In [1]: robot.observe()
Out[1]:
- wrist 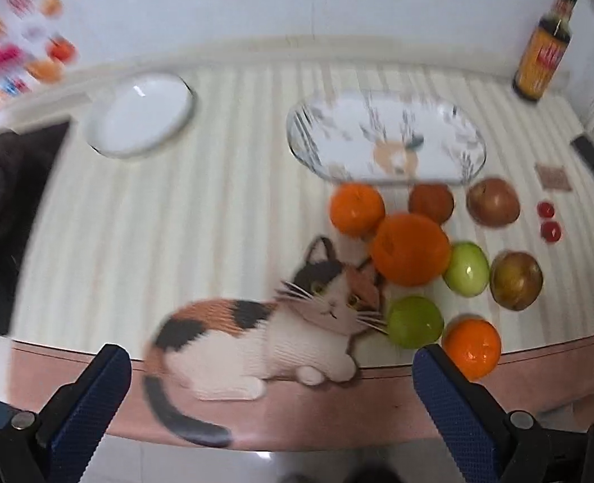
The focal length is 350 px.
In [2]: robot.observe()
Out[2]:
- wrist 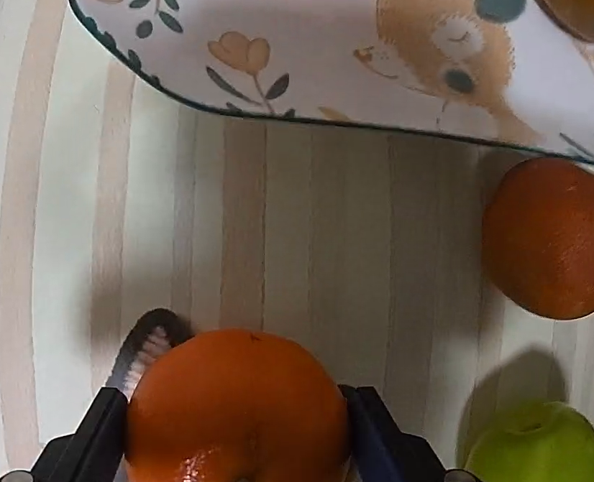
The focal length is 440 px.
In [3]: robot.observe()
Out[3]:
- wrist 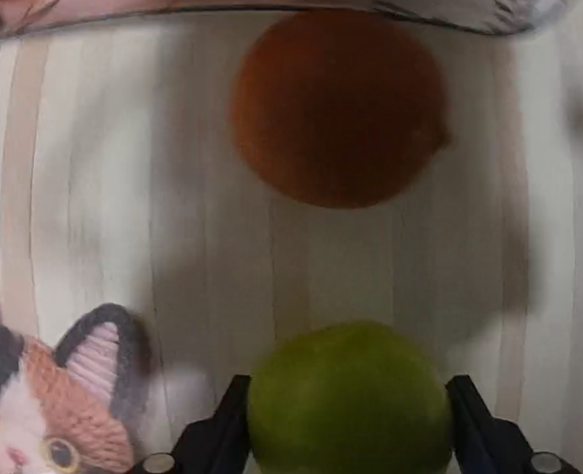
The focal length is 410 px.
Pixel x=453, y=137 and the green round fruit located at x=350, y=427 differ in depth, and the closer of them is the green round fruit located at x=350, y=427.
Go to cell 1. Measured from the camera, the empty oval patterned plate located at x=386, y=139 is 44.7 cm away.
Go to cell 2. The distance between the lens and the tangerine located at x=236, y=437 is 8.6 cm.
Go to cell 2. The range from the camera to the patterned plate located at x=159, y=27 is 13.2 cm.
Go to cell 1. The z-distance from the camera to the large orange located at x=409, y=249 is 31.6 cm.
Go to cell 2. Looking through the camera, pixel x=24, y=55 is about 13.7 cm away.
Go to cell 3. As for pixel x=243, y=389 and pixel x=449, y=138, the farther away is pixel x=449, y=138.
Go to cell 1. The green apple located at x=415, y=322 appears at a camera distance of 31.4 cm.
